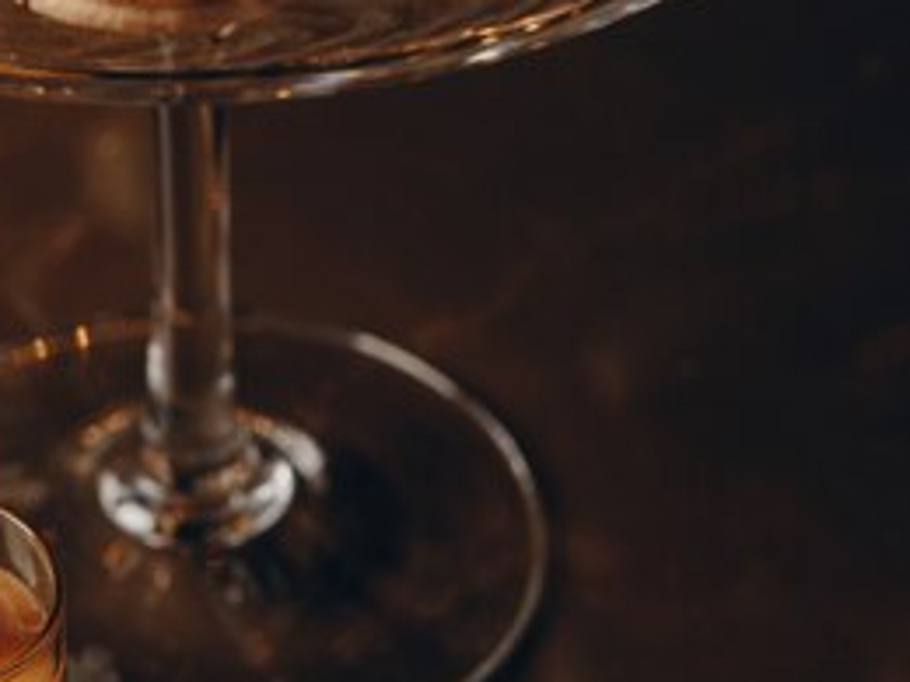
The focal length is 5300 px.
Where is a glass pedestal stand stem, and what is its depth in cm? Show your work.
Position in the image: (194, 365)
Edge pixels: (190, 106), (201, 547)
Size in the image = sqrt((201 - 190)**2 + (547 - 106)**2) = 441 px
Physical size ~ 7.0 cm
Depth = focal length * physical size / size in the image = 5300 * 7.0 / 441 = 84.1 cm
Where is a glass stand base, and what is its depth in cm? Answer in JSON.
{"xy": [281, 596], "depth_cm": 82.8}
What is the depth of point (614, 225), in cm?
87.5
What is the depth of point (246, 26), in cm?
67.3
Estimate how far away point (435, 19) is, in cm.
67.7
